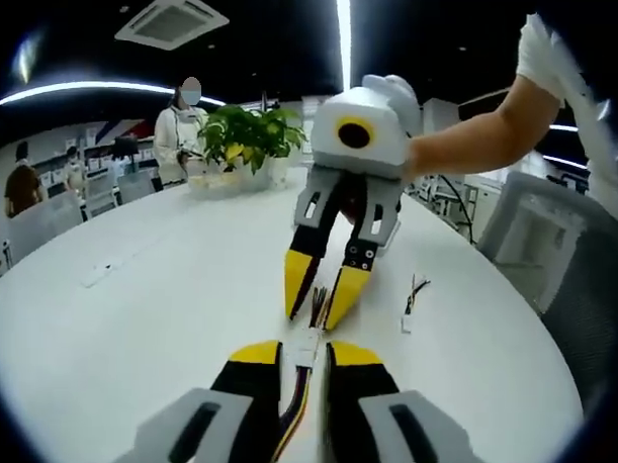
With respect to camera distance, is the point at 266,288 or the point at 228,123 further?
the point at 228,123

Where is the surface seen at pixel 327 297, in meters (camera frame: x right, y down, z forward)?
(0.017, 0.061, 0.191)

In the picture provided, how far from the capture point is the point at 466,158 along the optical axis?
22.0cm

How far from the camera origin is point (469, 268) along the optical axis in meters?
0.236

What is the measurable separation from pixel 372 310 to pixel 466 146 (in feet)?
0.811

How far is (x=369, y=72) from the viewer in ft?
10.644

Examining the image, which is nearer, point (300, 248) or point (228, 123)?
point (300, 248)

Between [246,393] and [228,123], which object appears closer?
[246,393]

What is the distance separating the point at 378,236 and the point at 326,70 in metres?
4.599

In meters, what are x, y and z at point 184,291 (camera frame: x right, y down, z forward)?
(-0.130, 0.061, 0.189)

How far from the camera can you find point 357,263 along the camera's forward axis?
0.478 ft

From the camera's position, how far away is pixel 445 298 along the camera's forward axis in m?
0.182

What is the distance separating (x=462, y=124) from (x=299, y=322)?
0.327m

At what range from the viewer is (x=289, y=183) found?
2.894 ft

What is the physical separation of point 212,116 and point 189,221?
400 millimetres

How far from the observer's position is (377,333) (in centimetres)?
14.8

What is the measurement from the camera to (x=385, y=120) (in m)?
0.125

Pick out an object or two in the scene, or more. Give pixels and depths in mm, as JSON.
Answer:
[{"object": "white table", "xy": [139, 326], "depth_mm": 132}, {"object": "white plug", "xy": [407, 323], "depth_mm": 153}, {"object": "potted plant", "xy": [245, 139], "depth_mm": 600}]
